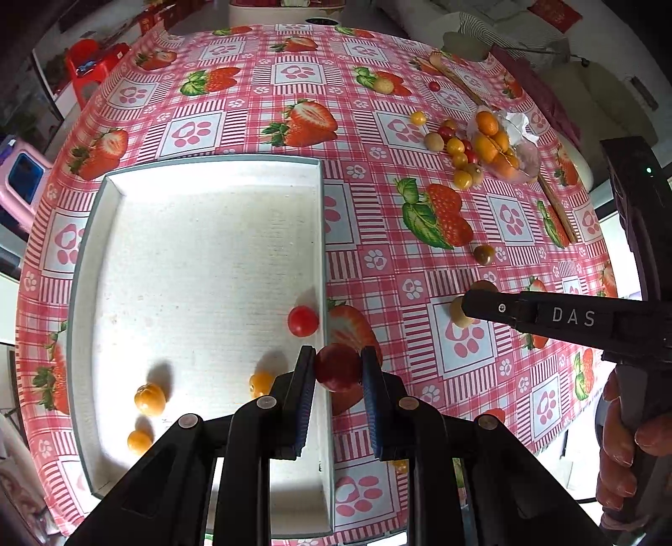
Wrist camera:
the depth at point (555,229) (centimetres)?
29.6

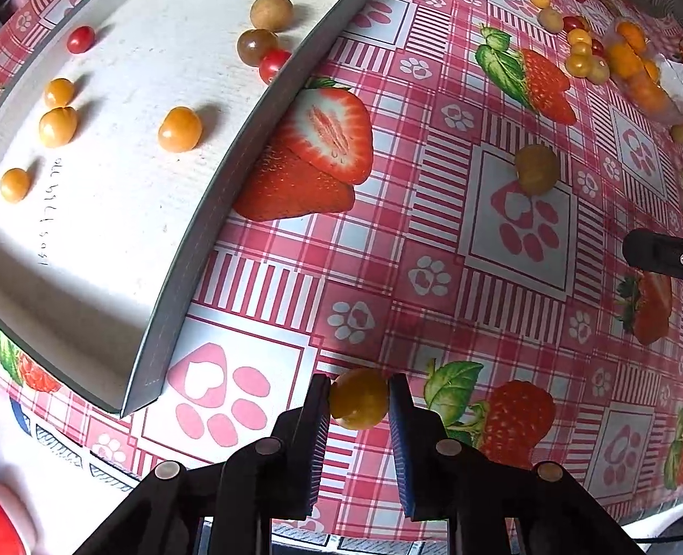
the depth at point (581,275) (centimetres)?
15.4

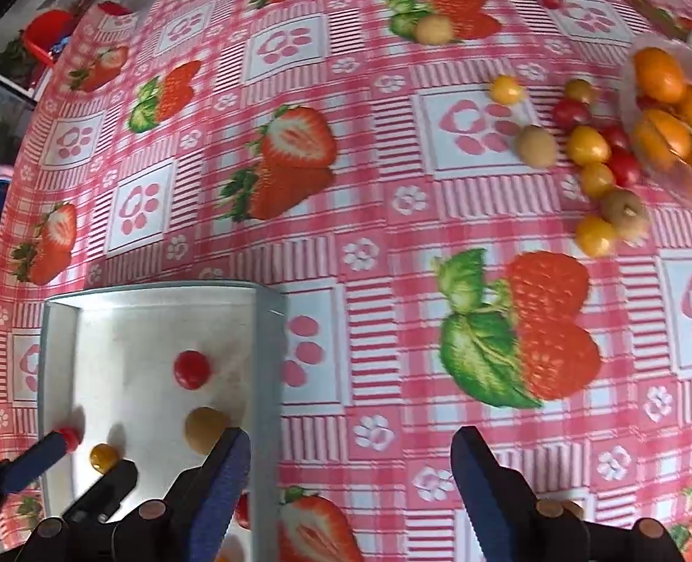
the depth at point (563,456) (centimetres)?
14.9

